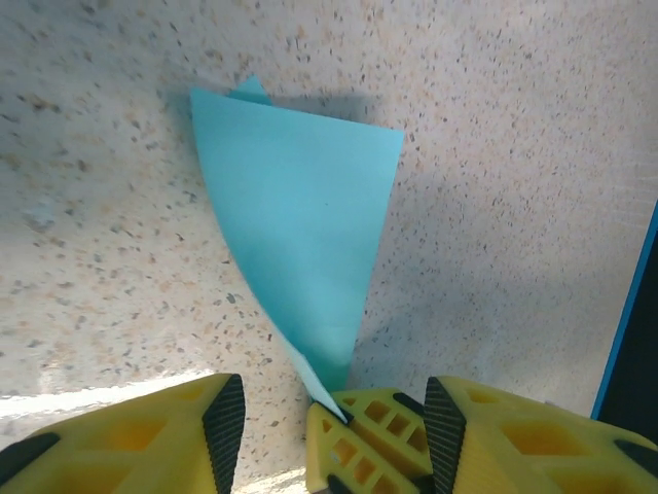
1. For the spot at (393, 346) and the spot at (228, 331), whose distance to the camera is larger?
the spot at (393, 346)
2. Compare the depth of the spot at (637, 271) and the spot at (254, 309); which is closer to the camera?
the spot at (254, 309)
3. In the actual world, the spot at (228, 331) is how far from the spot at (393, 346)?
11.2 cm
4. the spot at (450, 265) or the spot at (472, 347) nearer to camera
the spot at (450, 265)
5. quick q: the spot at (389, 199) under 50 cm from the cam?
yes
